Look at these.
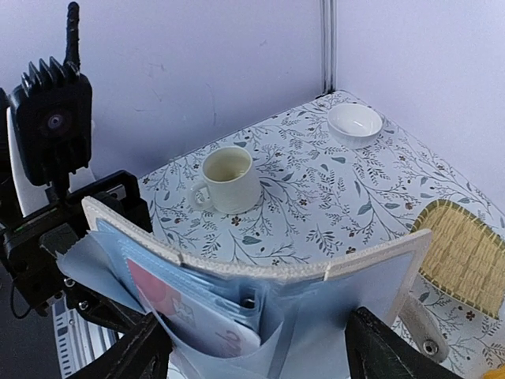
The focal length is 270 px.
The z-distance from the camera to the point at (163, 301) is 8.1 centimeters.
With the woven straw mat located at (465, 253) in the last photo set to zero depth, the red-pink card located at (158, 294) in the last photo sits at -26.9 centimeters.
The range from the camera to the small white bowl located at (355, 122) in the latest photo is 56.0 centimeters.
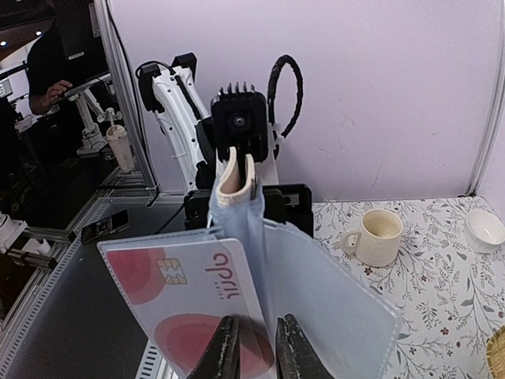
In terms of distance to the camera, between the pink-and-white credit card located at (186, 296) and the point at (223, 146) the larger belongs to the point at (223, 146).
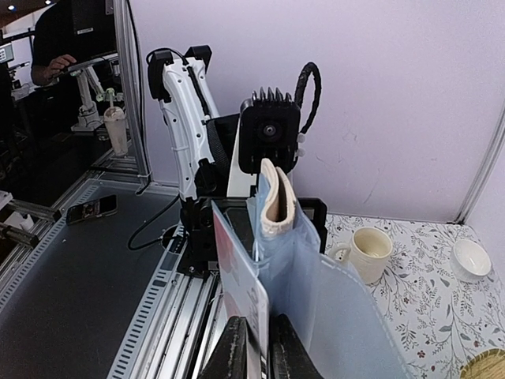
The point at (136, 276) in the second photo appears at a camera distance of 9.0 centimeters.
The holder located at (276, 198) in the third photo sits 10.3 centimeters from the camera.
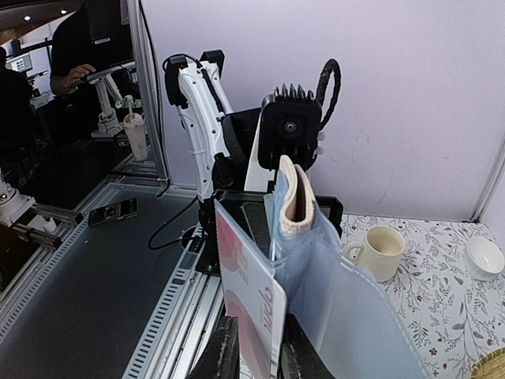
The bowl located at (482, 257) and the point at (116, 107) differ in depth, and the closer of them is the bowl located at (482, 257).
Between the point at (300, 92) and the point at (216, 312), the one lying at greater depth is the point at (216, 312).
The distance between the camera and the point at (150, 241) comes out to 64.0 centimeters.
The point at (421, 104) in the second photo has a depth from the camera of 57.6 centimeters.
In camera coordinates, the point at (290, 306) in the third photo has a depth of 8.4 centimeters.
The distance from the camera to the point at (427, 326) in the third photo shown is 41.8 centimeters.
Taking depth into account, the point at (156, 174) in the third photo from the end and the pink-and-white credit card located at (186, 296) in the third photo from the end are 75.4 centimeters apart.
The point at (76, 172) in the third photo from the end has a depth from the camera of 278.1 centimeters.
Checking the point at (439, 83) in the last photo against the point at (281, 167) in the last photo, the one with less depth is the point at (281, 167) in the last photo.
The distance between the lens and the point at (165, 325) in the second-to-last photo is 43.2 centimeters.
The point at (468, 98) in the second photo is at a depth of 53.5 centimeters.
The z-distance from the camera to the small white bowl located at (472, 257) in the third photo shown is 50.6 centimeters.
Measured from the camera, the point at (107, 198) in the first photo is 13.6 centimeters away.
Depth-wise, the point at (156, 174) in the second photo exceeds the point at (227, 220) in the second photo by 69.8 centimeters.
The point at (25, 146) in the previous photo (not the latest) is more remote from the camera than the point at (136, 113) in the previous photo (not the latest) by 176.0 centimeters.
